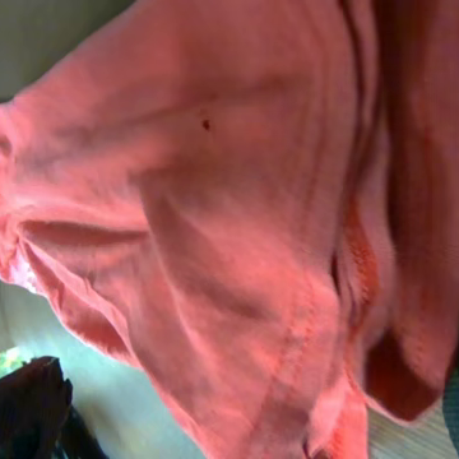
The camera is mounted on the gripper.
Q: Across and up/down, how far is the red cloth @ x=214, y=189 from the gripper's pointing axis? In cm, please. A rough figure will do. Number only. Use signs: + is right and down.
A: (-1, -3)
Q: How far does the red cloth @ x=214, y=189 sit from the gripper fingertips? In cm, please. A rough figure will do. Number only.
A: 6
